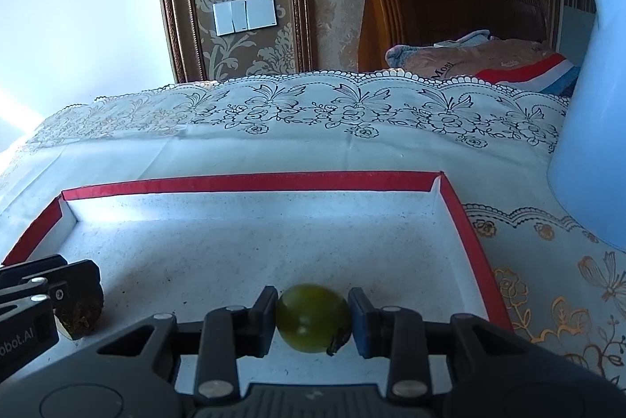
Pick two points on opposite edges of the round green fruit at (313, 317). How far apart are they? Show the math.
Actual span ≈ 2.8 cm
Edge pixels: (310, 353), (317, 284)
Apparent span = √((317 − 310)² + (353 − 284)²) = 69 px
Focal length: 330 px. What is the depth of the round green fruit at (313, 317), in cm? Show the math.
Depth = focal length × actual span ÷ apparent span = 330 × 2.8 ÷ 69 = 13.4 cm
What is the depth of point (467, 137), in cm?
33.3
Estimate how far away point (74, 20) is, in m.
0.549
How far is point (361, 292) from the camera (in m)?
0.127
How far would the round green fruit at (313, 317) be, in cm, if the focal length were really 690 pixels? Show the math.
Depth = focal length × actual span ÷ apparent span = 690 × 2.8 ÷ 69 = 28.0 cm
